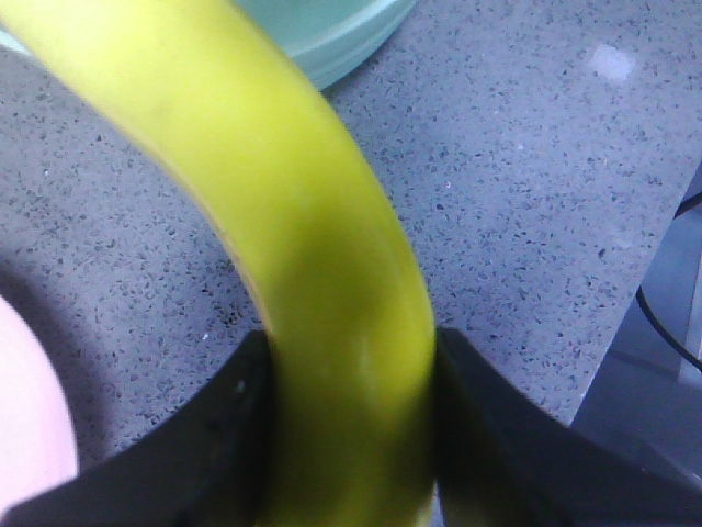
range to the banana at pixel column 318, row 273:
8.9cm
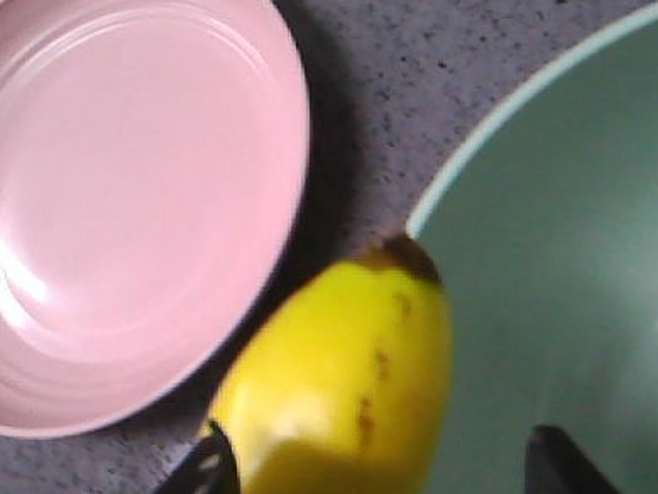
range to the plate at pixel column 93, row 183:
34.1cm
